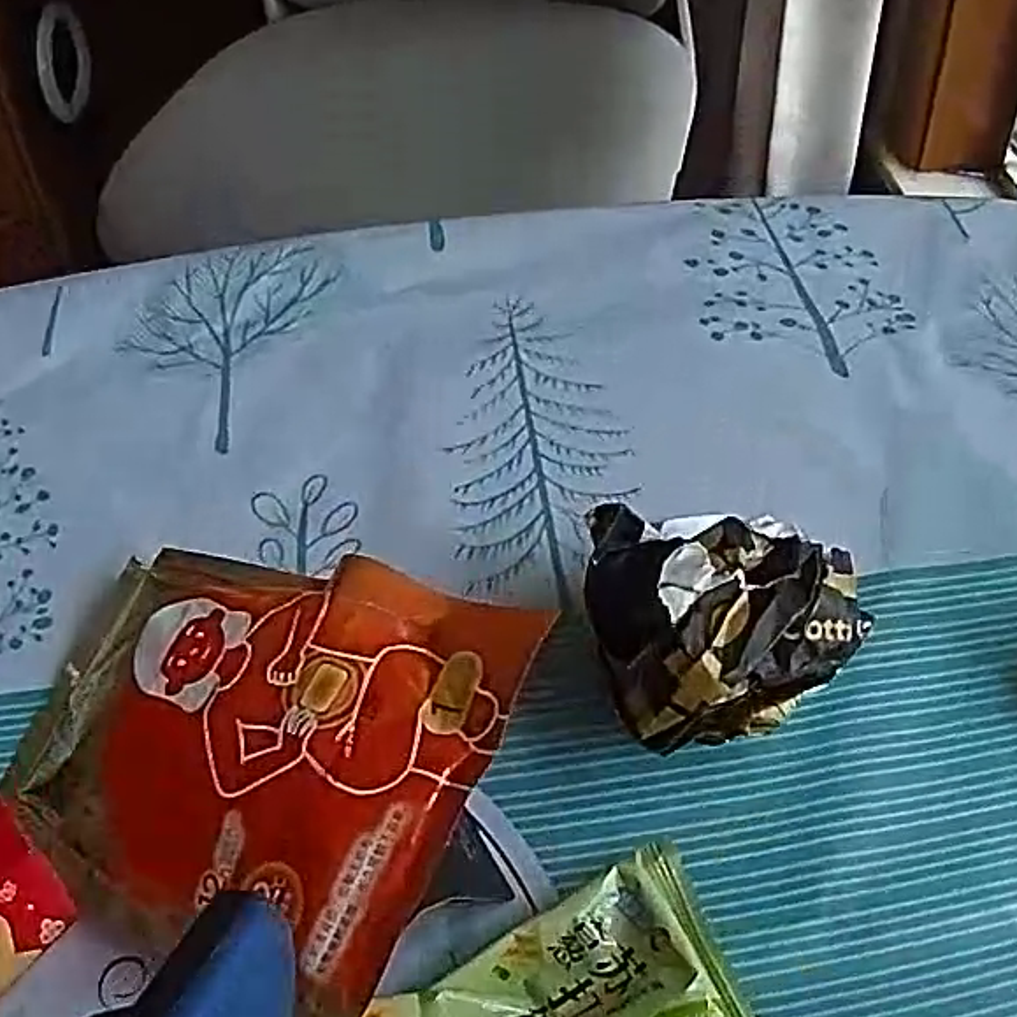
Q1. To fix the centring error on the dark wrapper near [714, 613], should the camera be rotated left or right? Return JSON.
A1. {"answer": "right"}

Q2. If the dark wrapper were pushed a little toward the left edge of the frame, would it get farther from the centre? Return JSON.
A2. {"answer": "no"}

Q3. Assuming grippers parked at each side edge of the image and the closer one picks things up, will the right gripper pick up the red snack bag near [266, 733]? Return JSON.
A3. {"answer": "no"}

